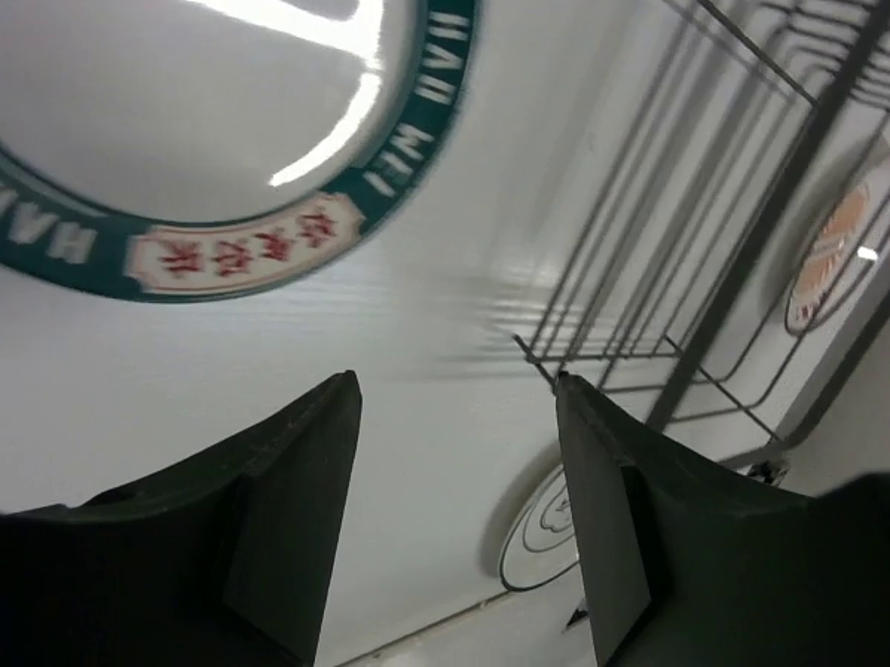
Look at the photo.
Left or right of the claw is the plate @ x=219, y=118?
left
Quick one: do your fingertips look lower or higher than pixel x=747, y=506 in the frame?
higher
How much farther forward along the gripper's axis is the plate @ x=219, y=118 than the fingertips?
8.2 centimeters
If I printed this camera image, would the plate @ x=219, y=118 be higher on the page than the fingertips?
yes
